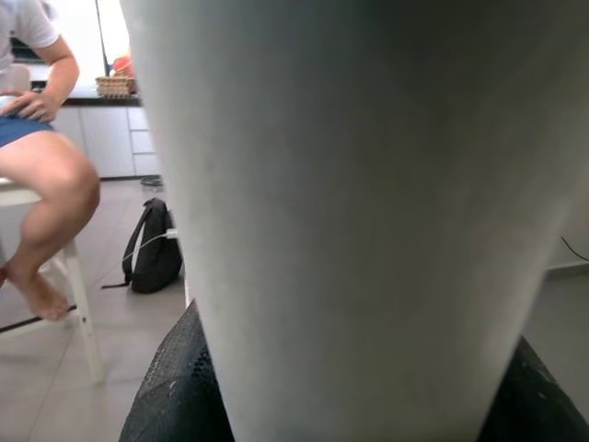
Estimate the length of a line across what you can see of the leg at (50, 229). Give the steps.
True size ≈ 50.8 cm
Edges: (48, 132), (53, 319)
Size in pixels = √((53 - 48)² + (319 - 132)²) = 187 px
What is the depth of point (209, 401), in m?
0.06
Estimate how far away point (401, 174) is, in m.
0.05
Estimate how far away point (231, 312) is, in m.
0.06
